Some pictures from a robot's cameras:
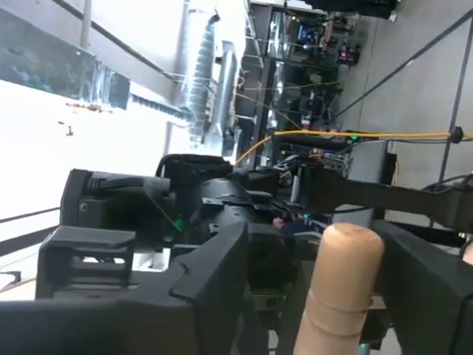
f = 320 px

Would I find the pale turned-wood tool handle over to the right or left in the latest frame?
right
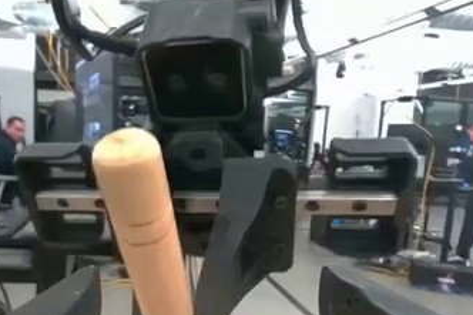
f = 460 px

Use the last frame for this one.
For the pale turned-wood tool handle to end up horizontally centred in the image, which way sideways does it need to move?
right
